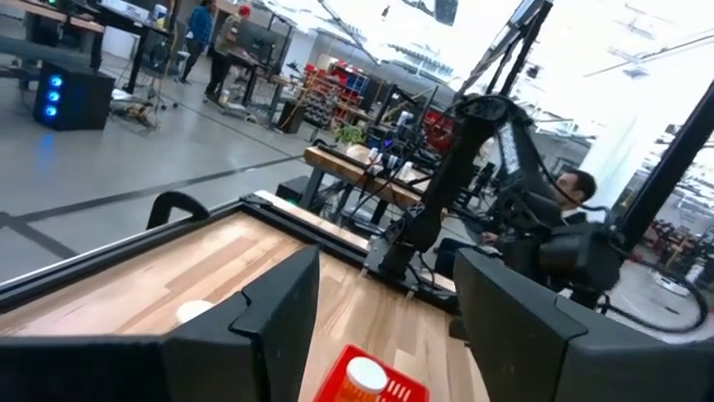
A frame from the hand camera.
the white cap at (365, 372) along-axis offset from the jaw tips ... 21.2 centimetres
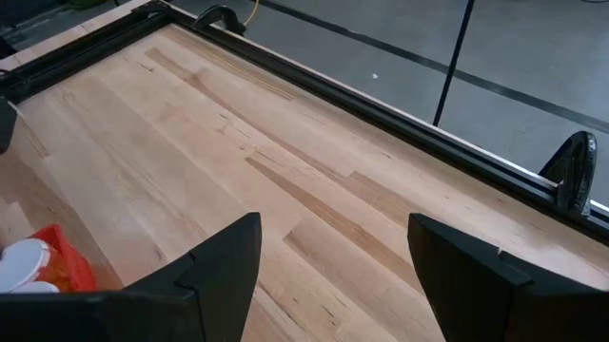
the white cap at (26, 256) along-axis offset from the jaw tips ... 11.5 centimetres
